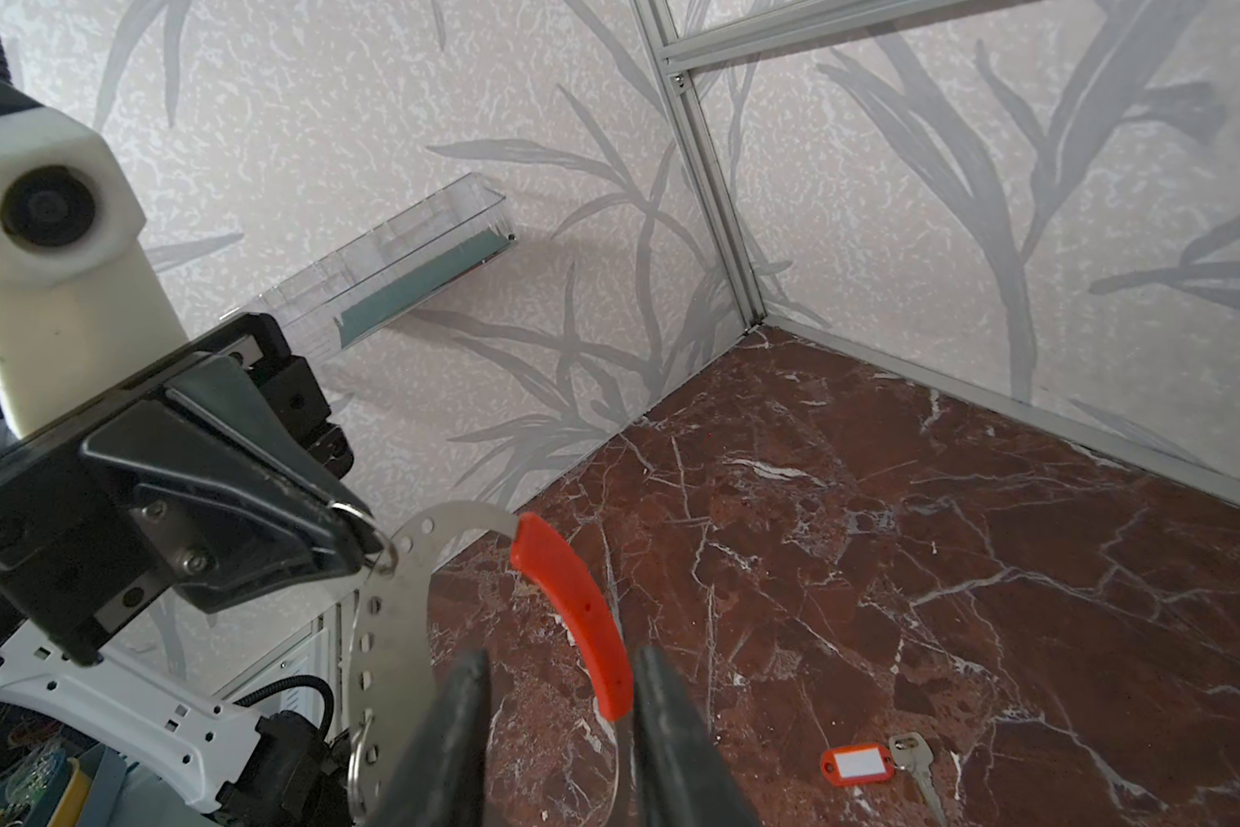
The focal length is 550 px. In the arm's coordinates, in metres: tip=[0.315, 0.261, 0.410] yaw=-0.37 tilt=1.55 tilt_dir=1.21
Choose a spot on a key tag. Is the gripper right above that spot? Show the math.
Key tag: at (861, 762)
Going straight down, the gripper lands: below the image
Error right in the image ≈ 0.059 m
Error up in the image ≈ 0.158 m
Image right, in the arm's axes = (cos(yaw), sin(yaw)) = (cos(-0.37), sin(-0.37)) = (0.932, -0.362)
Image up, in the arm's axes = (-sin(yaw), cos(yaw)) = (0.362, 0.932)
Move = error right · image right + error up · image up = 0.059 · (0.932, -0.362) + 0.158 · (0.362, 0.932) = (0.112, 0.126) m
Target = tip + move = (0.315, 0.261) + (0.112, 0.126) = (0.427, 0.387) m
Distance to move = √(0.112² + 0.126²) = 0.169 m
Lined up (within 0.02 m)? 0.169 ≥ 0.02, so no
